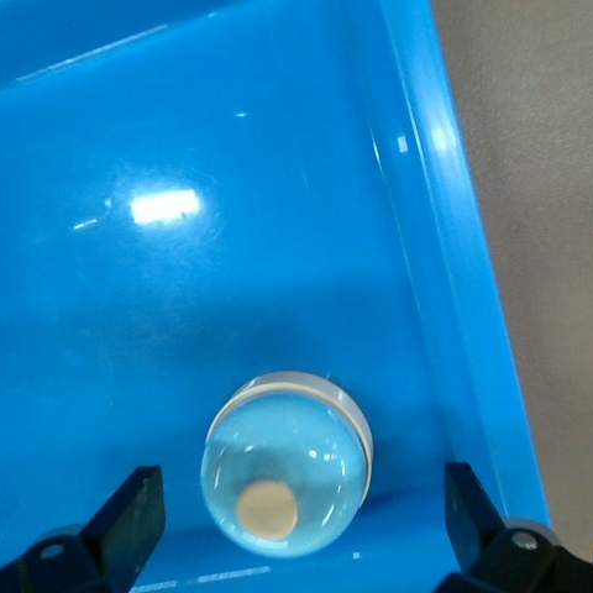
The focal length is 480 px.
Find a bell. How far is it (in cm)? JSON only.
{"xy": [287, 463], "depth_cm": 15.6}
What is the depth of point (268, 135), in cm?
17.1
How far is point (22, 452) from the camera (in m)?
0.207
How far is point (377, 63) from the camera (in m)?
0.152
